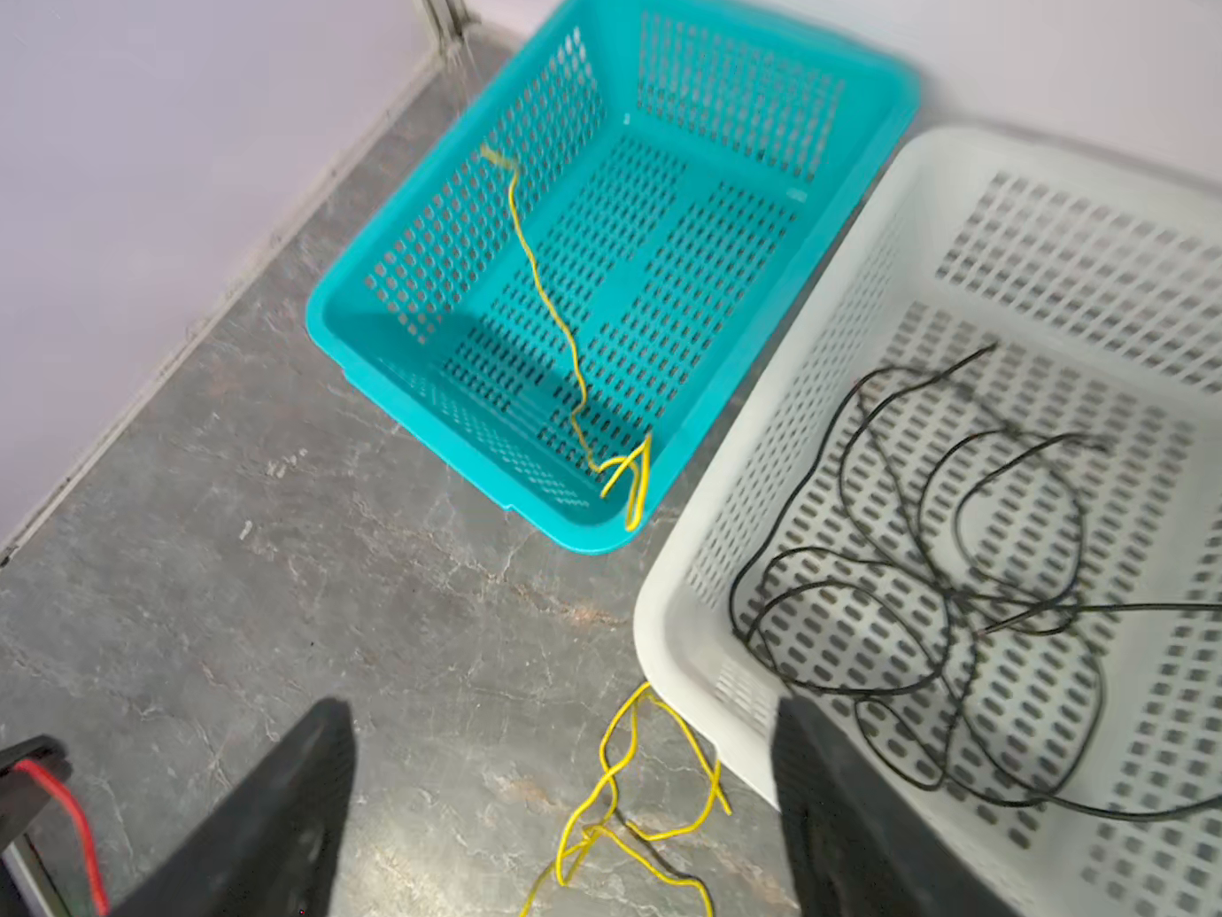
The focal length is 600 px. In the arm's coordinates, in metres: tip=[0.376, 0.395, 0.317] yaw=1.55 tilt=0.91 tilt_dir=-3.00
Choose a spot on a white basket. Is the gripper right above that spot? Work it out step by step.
White basket: at (1193, 329)
Going straight down, the gripper lands at: (651, 691)
Offset right in the image ≈ 0.318 m
Offset up in the image ≈ 0.174 m
Image right, in the arm's axes = (cos(yaw), sin(yaw)) = (cos(1.55), sin(1.55)) = (0.021, 1.000)
Image up, in the arm's axes = (-sin(yaw), cos(yaw)) = (-1.000, 0.021)
Move = offset right × image right + offset up × image up = 0.318 × (0.021, 1.000) + 0.174 × (-1.000, 0.021) = (-0.167, 0.322) m
Target = tip + move = (0.376, 0.395) + (-0.167, 0.322) = (0.209, 0.717) m
Distance to move = √((-0.167)² + 0.322²) = 0.363 m
Lined up (within 0.02 m)? 0.363 ≥ 0.02, so no
